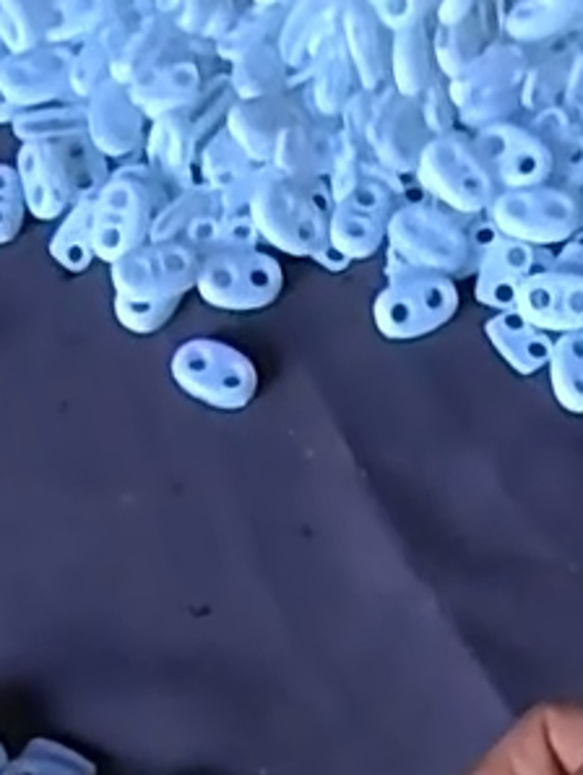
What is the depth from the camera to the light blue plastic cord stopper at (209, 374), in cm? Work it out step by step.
Edge pixels: (171, 374), (258, 374)
Real size across the line of sight: about 2.2 cm
Size in pixels = 258 - 171 = 87 px
Focal length: about 1500 px
Distance = focal length * real size / size in pixels = 1500 * 2.2 / 87 = 37.9 cm
